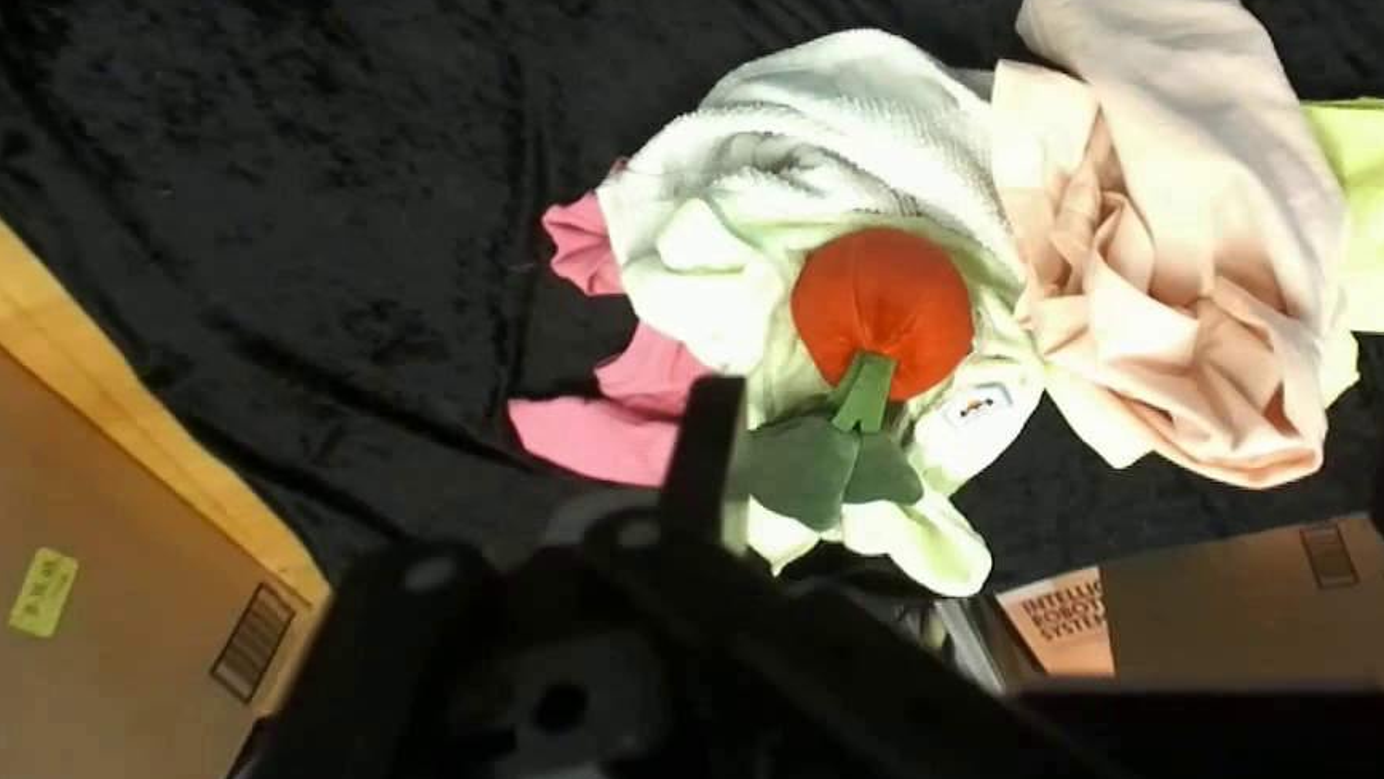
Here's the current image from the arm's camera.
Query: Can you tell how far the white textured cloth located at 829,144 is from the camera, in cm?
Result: 52.1
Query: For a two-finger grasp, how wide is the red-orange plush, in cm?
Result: 7.7
